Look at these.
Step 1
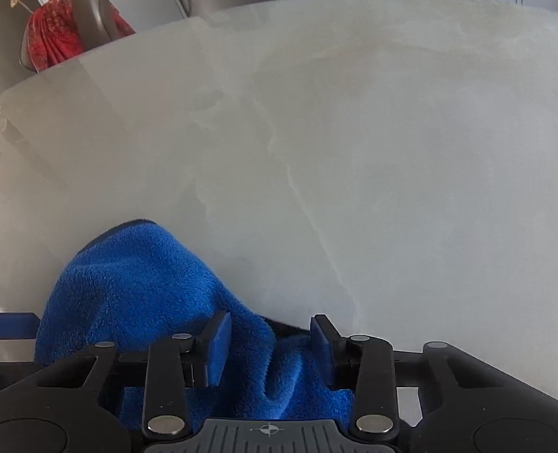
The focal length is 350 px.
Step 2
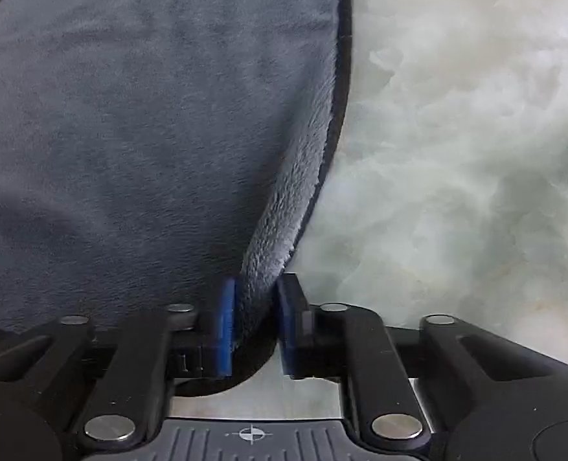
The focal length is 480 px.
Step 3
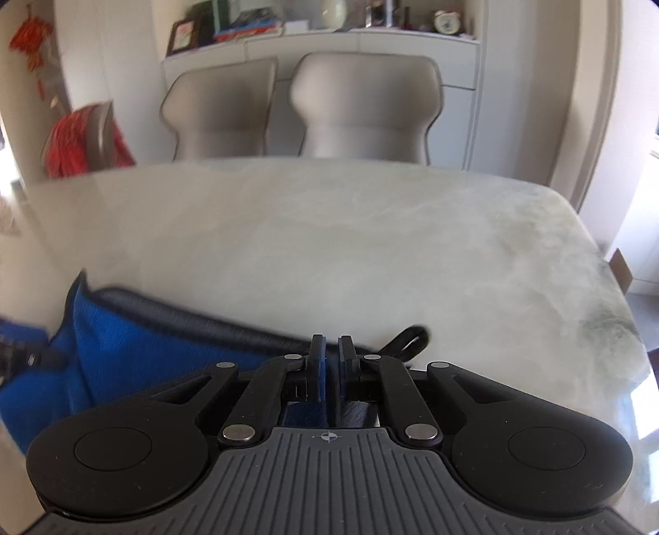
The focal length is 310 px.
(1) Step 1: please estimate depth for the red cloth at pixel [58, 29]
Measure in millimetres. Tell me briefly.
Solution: The red cloth at pixel [58, 29] sits about 863 millimeters away.
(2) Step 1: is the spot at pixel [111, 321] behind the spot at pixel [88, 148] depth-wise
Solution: no
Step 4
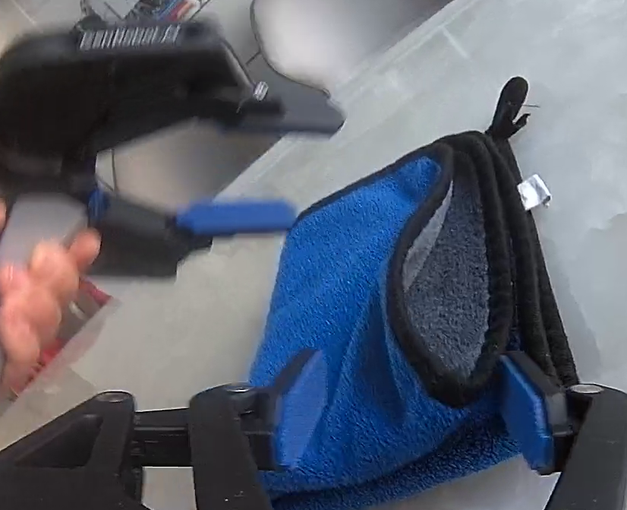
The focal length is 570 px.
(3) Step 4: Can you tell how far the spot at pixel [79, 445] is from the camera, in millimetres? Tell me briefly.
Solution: Somewhere near 85 millimeters.
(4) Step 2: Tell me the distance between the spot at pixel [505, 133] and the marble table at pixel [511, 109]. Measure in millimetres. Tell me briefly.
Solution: ~17 millimeters
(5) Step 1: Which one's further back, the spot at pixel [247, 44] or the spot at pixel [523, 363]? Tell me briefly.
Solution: the spot at pixel [247, 44]
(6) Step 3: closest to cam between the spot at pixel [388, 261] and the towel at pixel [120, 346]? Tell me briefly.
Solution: The towel at pixel [120, 346] is closer to the camera.
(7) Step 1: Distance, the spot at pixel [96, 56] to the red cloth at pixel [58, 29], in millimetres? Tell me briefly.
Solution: About 607 millimeters, straight-line.
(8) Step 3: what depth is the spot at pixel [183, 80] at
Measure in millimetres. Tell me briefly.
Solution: Estimated at 838 millimeters.
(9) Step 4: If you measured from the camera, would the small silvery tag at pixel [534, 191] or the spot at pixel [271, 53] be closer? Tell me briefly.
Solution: It looks like the small silvery tag at pixel [534, 191] is nearer.
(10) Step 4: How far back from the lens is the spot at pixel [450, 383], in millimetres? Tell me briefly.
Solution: Depth: 155 millimeters.
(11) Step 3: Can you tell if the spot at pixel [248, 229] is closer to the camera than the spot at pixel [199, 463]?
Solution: no
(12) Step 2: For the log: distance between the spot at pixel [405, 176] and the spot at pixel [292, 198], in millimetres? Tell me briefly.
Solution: That's roughly 50 millimeters.
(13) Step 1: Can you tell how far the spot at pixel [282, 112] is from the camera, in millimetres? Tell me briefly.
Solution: The depth is 283 millimeters.
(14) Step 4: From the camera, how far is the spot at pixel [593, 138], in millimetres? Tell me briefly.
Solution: Looks like 225 millimeters.
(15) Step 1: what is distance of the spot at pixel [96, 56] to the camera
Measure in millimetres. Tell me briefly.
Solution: Roughly 541 millimeters.
